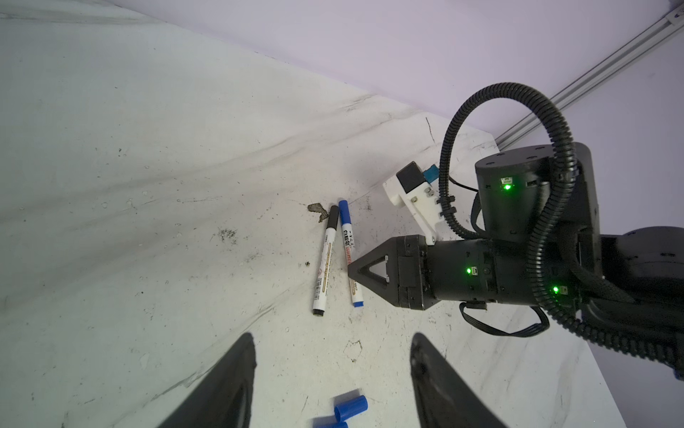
(1) Depth check: which is nearer the camera, the point at 175,111 or the point at 74,368?
Solution: The point at 74,368
(2) Looking at this photo, what's the depth of the point at 344,355? A rough figure will do.
Solution: ~278 mm
(3) Next, the distance between the point at 221,384 and the point at 74,368. A rough figure will do.
Solution: ~217 mm
(4) What's the z-distance of the point at 620,345 from the camera? A rough figure will do.
Solution: ~147 mm
(5) What is the true 3D distance from the point at 175,111 to the point at 344,355? A rough figure will do.
Solution: ~347 mm
(6) What's the distance to the point at 279,318 from the camera position? A rough figure will do.
Solution: ~263 mm
